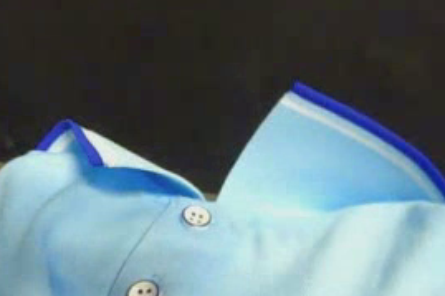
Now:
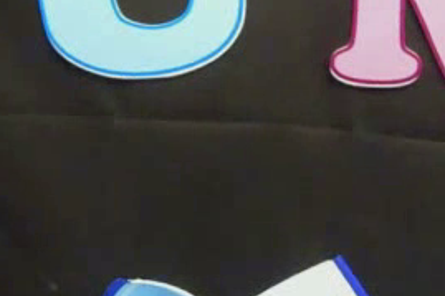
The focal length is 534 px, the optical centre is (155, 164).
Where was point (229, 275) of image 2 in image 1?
[225, 108]
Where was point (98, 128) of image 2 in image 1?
out of view
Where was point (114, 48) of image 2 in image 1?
out of view
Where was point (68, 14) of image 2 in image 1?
out of view
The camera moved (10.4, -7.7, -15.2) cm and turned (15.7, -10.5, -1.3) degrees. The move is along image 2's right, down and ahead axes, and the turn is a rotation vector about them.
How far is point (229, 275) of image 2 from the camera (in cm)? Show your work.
In image 1: (225, 108)
Lens distortion: too large to triangulate
Estimated depth ~ 82.3 cm
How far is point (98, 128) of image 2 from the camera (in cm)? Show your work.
In image 1: out of view, so can't triangulate
Estimated depth ~ 79.2 cm
